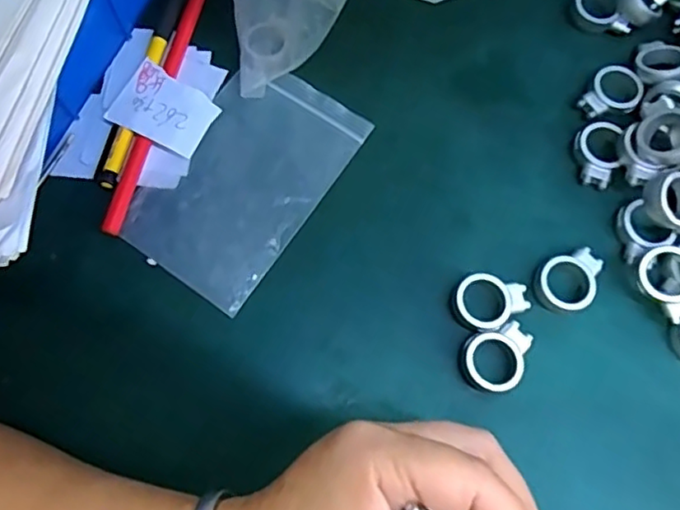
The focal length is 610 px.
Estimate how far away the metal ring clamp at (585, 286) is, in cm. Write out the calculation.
Endpoints: (533, 282), (597, 282)
Actual span ~ 3.0 cm
Span in the image = 597 - 533 = 64 px
Distance = focal length * actual span / span in the image = 610 * 3.0 / 64 = 28.6 cm
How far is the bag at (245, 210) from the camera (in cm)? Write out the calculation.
Endpoints: (311, 85), (170, 274)
Actual span ~ 12.2 cm
Span in the image = sqrt((311 - 170)**2 + (274 - 85)**2) = 236 px
Distance = focal length * actual span / span in the image = 610 * 12.2 / 236 = 31.5 cm
